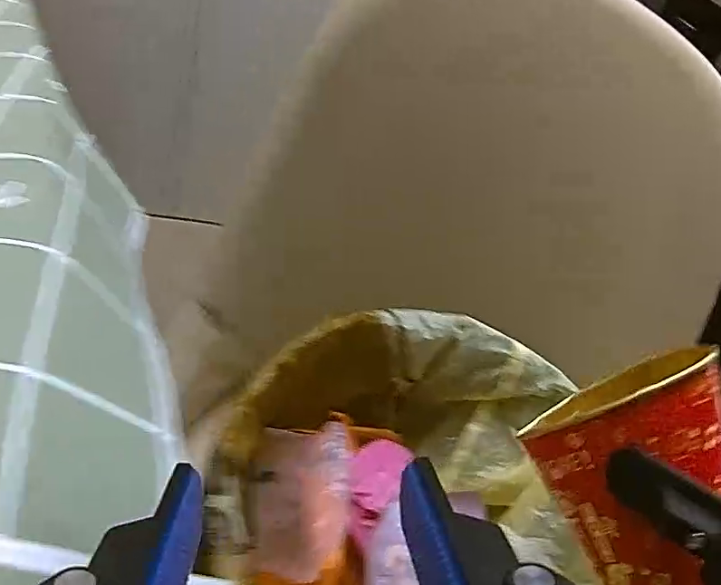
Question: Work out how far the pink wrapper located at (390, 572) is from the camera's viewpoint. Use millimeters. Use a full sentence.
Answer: Along the camera's viewing axis, the pink wrapper located at (390, 572) is 191 mm out.

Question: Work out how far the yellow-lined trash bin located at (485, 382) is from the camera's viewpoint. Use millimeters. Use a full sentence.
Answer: Along the camera's viewing axis, the yellow-lined trash bin located at (485, 382) is 276 mm out.

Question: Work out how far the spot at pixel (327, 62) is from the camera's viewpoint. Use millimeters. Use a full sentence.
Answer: Along the camera's viewing axis, the spot at pixel (327, 62) is 382 mm out.

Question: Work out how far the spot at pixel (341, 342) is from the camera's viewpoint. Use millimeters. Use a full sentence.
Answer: Along the camera's viewing axis, the spot at pixel (341, 342) is 246 mm out.

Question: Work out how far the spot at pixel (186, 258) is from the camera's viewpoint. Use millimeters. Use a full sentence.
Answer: Along the camera's viewing axis, the spot at pixel (186, 258) is 1239 mm out.

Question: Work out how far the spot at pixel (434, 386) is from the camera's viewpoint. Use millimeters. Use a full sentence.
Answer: Along the camera's viewing axis, the spot at pixel (434, 386) is 277 mm out.

